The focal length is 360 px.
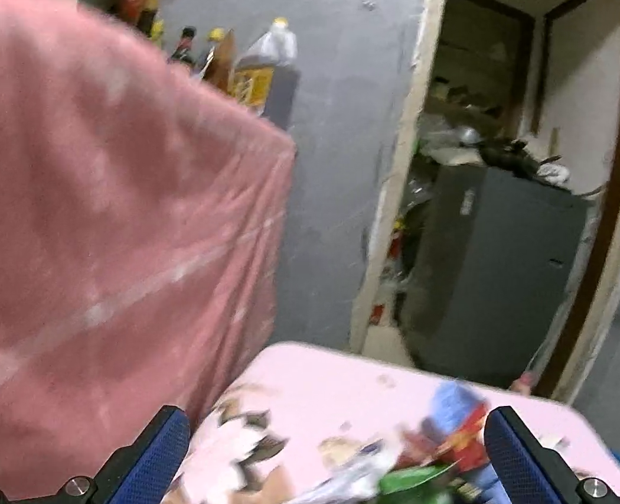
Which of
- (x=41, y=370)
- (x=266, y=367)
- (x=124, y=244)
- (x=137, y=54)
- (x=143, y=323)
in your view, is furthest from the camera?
(x=266, y=367)

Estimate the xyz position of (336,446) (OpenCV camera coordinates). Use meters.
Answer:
(0.021, 0.159, 0.267)

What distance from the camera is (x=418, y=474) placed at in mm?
183

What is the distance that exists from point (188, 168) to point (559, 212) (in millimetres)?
1344

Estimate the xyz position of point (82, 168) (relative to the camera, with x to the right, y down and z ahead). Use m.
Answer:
(-0.091, -0.037, 0.123)

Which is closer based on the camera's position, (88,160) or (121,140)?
(88,160)

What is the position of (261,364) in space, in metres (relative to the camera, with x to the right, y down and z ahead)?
(-0.054, 0.120, 0.375)

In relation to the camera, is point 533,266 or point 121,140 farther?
point 533,266

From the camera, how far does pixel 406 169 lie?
2.594 feet

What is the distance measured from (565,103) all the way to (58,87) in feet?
6.567

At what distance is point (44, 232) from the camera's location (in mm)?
107

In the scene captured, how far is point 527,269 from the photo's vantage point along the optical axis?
1.170 meters

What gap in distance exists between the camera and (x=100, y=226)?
0.145 m

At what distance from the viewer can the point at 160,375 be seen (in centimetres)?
23.2

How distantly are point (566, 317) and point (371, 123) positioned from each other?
868mm

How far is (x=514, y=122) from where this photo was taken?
1820 millimetres

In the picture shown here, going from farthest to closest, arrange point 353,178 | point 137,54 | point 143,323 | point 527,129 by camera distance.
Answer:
point 527,129
point 353,178
point 143,323
point 137,54

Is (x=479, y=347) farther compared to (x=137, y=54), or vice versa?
(x=479, y=347)

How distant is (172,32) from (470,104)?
5.802 ft

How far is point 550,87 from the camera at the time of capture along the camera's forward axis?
1.538 metres

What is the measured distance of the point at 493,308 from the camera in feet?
3.958

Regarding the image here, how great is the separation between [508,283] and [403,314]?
629 mm

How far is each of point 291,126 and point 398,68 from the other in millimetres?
275
